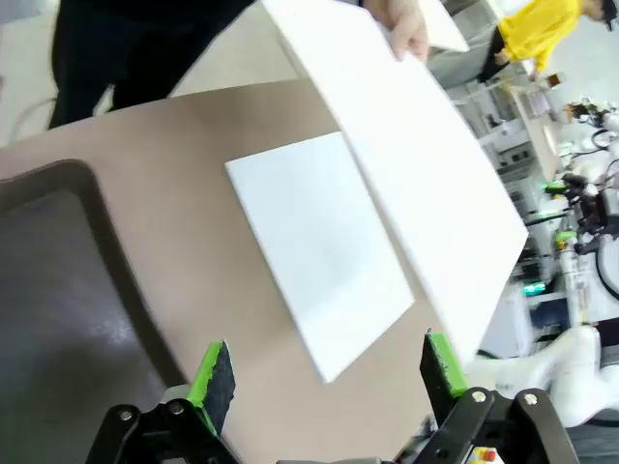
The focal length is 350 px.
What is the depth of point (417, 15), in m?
0.31
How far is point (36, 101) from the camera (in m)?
0.96
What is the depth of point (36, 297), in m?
0.23
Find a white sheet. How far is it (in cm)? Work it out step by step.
Location: (316, 227)
Edge pixels: (282, 147), (369, 344)
Span in the image = sqrt((369 - 282)^2 + (344 - 147)^2) = 215 px
Real span ≈ 29.9 cm
Distance from the camera = focal length * real span / span in the image = 350 * 29.9 / 215 = 48.7 cm
